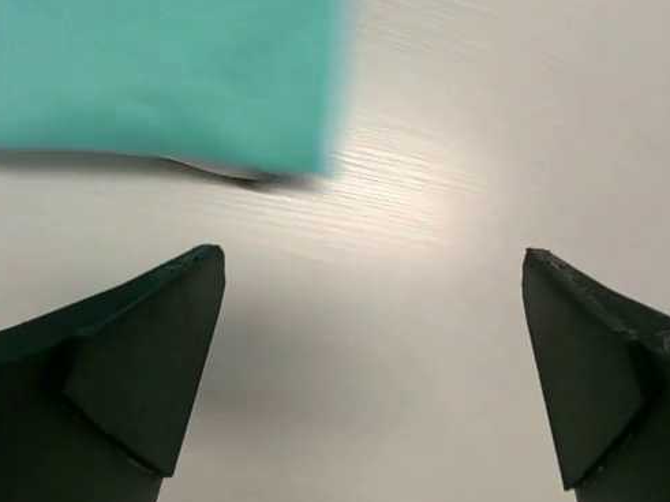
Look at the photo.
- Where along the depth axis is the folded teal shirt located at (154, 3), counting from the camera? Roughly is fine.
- 289 mm
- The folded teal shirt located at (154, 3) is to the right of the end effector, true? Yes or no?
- no
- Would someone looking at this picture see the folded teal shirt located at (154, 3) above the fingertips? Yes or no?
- yes
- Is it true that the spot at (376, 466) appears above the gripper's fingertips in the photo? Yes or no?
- no
